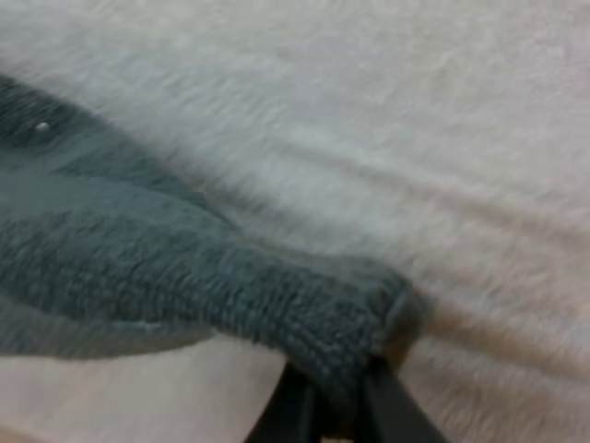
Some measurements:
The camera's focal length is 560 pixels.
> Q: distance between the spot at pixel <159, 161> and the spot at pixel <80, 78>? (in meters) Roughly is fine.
Straight line: 0.09 m.
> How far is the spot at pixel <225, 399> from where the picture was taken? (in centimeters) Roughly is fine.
Around 35 cm.
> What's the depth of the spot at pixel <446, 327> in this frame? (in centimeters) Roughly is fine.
35 cm, roughly.
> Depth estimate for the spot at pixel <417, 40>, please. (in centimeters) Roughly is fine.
It's about 39 cm away.
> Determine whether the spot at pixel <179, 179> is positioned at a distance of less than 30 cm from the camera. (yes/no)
No
